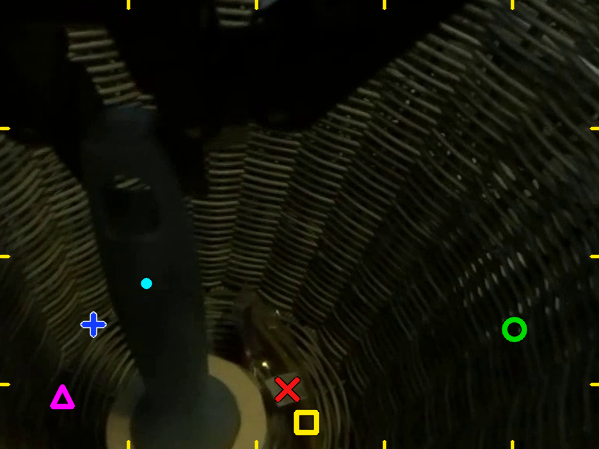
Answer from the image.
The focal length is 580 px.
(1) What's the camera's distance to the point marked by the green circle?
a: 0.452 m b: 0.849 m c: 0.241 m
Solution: c
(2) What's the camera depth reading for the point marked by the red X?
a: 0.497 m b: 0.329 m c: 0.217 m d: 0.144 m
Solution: b
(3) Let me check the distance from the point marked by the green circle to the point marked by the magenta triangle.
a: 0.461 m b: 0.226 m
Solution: b
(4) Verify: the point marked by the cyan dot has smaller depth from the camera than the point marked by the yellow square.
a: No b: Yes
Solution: b
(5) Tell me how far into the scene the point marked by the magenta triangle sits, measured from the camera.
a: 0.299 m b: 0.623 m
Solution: a
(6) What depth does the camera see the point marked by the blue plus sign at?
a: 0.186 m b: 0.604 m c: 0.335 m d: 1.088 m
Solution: c
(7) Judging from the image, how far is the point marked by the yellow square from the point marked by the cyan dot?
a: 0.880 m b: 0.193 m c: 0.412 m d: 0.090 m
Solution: b
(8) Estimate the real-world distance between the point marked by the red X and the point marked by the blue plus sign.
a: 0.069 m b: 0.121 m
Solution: b
